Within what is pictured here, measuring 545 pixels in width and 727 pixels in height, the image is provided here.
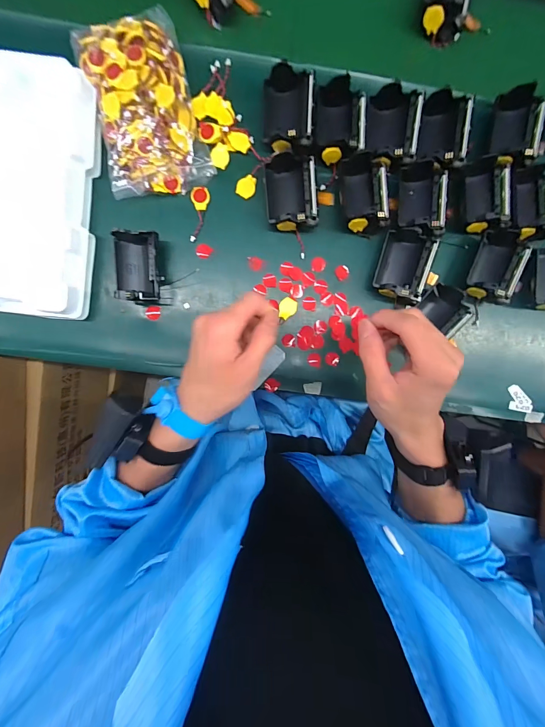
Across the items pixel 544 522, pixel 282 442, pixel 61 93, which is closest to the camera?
pixel 61 93

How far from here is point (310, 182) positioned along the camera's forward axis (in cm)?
34.5

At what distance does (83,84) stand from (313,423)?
465mm

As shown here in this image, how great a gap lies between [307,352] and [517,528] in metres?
0.534

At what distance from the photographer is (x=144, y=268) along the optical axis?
361 millimetres

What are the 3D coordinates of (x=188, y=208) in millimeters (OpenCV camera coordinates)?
(-94, -174, 364)

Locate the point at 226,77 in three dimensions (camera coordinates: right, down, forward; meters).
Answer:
(-0.049, -0.307, 0.348)

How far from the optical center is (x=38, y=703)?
16.3cm

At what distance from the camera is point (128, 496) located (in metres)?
0.308

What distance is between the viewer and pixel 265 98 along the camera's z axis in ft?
1.132

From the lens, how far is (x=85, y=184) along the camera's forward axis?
34.5cm

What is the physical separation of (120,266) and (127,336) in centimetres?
7.9

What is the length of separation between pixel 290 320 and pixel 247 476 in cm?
18.3

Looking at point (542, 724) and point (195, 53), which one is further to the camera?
point (195, 53)

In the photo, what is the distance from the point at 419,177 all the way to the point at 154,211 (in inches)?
12.01

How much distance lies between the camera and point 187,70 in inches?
13.63

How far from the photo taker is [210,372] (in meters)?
0.270

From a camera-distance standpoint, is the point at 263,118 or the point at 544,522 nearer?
the point at 263,118

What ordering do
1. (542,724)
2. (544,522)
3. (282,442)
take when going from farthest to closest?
(544,522) > (282,442) > (542,724)

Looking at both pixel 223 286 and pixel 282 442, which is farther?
pixel 282 442

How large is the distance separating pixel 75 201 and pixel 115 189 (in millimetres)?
41

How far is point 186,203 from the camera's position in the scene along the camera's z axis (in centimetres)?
36.3

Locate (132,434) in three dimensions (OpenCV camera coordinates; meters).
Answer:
(-0.125, 0.063, 0.290)
